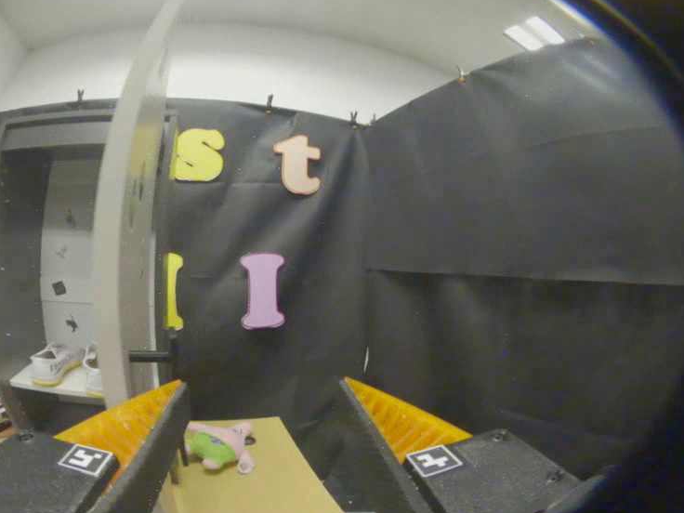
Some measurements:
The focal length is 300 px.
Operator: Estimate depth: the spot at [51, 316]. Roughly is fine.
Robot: ~51 cm.
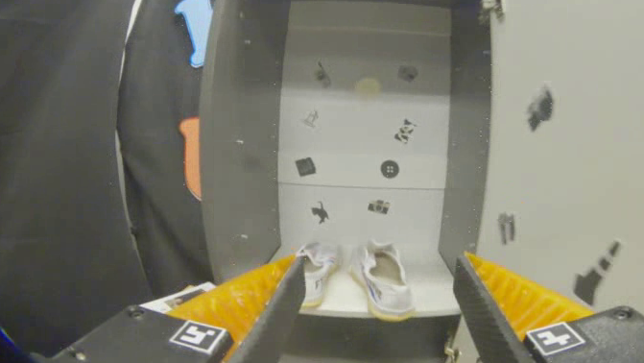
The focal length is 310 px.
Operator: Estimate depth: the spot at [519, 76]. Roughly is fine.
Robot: ~29 cm.
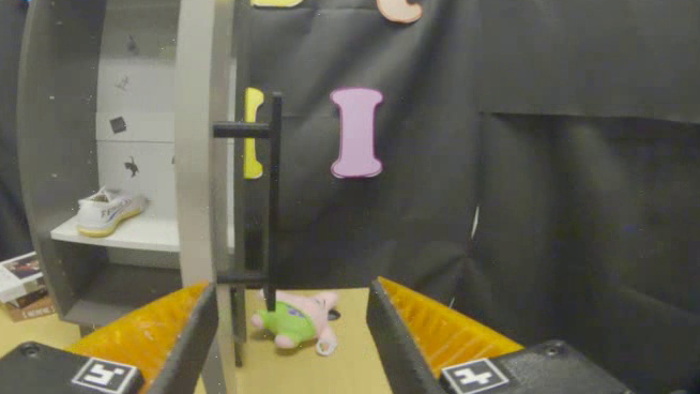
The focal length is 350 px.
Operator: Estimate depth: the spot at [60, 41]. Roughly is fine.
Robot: ~43 cm.
